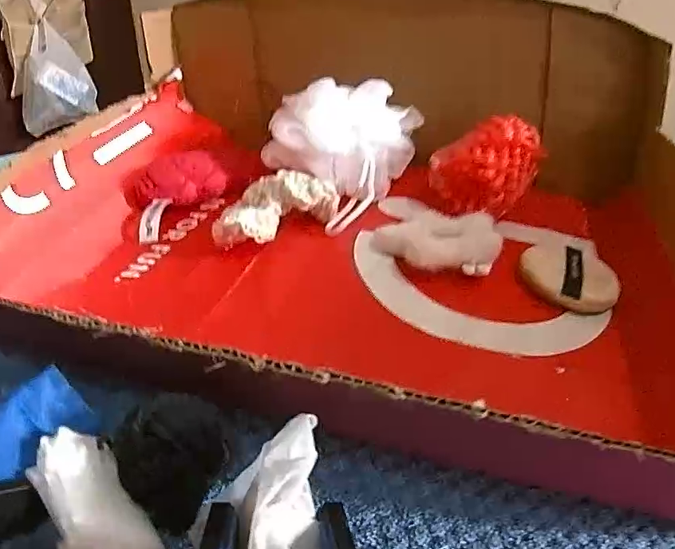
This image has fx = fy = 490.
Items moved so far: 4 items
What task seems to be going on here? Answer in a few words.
Picking up or placing small soft items
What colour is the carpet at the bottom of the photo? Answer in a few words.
Dark blue
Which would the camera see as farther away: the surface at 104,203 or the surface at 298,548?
surface at 104,203
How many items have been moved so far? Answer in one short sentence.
4 items have been moved so far.
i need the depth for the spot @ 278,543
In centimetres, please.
9.7
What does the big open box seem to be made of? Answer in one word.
Cardboard
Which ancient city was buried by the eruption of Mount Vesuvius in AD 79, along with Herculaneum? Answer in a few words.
Pompeii
